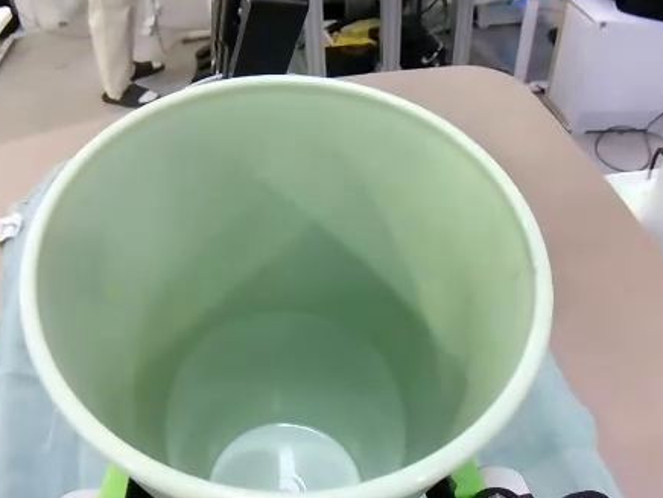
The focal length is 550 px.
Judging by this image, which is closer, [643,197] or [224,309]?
[224,309]

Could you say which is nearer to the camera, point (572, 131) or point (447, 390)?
point (447, 390)

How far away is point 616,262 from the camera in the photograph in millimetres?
364

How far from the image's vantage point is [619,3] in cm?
164.6

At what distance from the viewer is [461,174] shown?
0.366 feet

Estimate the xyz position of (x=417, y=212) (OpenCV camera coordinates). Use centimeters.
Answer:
(2.0, -0.8, 12.6)

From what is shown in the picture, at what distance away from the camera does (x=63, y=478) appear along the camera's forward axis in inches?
10.06

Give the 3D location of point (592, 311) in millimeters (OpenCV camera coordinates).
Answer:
(173, 40, 336)

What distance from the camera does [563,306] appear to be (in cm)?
33.9

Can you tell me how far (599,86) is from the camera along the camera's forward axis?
1.78m

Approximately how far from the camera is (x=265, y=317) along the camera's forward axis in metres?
0.16

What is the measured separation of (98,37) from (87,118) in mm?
345

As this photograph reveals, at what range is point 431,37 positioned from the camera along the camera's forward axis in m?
1.98

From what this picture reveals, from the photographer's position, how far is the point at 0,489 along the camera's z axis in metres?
0.23

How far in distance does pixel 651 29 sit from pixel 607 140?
1.583 feet

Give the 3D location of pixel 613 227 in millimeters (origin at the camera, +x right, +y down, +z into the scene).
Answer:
(218, -18, 389)

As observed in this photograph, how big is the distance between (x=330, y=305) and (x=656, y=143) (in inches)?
87.49

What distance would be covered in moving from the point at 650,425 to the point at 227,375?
0.25 m

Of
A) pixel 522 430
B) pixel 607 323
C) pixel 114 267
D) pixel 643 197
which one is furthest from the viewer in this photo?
pixel 643 197

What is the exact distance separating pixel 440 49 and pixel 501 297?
207.8cm

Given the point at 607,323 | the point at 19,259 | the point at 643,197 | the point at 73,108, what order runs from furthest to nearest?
the point at 73,108, the point at 643,197, the point at 19,259, the point at 607,323

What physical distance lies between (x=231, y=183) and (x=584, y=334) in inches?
10.84

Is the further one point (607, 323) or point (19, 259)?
point (19, 259)
